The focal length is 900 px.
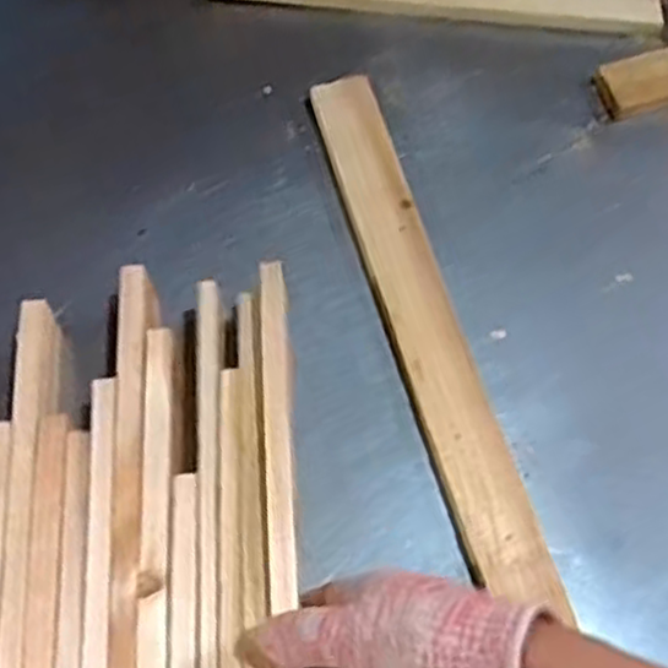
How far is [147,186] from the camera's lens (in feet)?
2.343

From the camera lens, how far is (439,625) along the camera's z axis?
1.394ft

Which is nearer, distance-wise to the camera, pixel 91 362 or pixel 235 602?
pixel 235 602

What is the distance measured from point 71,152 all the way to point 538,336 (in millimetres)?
390

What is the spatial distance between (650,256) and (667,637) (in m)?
0.291

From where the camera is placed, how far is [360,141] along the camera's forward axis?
2.377 ft

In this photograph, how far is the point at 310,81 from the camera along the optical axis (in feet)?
2.590

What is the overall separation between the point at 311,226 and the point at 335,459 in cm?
19.0

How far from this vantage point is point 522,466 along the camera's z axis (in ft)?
2.071

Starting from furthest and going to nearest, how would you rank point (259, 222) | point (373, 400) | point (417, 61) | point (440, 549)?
point (417, 61), point (259, 222), point (373, 400), point (440, 549)

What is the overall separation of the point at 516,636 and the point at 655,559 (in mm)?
232

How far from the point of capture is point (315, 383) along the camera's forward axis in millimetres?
649

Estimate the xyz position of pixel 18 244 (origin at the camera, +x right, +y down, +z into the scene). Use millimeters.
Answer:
(-234, -66, 678)

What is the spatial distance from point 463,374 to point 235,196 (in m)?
0.235

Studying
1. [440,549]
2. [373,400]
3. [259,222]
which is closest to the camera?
[440,549]

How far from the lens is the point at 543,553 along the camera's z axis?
566mm

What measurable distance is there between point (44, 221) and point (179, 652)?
35.0 cm

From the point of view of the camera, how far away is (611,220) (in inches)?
28.38

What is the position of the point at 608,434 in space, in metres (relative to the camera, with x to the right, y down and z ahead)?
(0.197, 0.072, 0.639)

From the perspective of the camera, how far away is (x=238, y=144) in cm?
74.9

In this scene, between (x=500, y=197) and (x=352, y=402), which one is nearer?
(x=352, y=402)

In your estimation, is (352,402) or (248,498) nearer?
(248,498)

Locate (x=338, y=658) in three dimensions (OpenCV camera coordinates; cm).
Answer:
(0.2, 16.2, 44.2)
